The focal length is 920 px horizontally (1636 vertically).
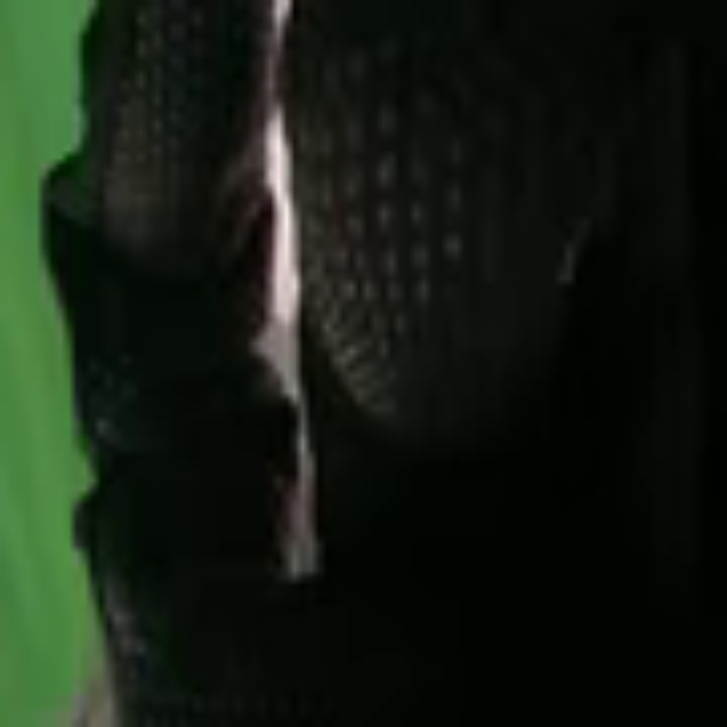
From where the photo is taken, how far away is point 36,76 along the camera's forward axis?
126.8 cm

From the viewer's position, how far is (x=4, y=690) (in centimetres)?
143.1

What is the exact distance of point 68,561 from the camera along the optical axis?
145.7 centimetres

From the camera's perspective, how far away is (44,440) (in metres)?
1.391

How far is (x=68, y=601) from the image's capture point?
4.820 ft

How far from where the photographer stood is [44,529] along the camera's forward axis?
4.655ft

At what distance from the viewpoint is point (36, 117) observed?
4.202ft
